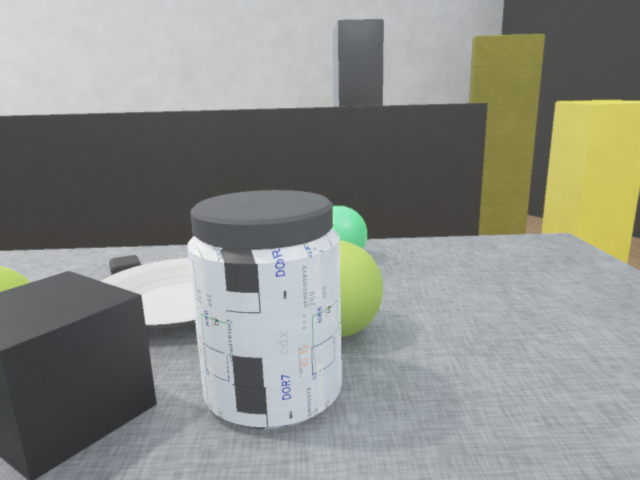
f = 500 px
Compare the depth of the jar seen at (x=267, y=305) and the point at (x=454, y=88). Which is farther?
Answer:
point at (x=454, y=88)
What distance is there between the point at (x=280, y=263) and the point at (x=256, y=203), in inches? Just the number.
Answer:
2
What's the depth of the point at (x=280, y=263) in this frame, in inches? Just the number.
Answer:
9
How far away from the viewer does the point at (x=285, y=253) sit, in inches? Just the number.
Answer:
9
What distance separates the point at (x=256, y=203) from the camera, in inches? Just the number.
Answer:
10
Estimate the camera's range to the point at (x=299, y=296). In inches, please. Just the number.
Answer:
10
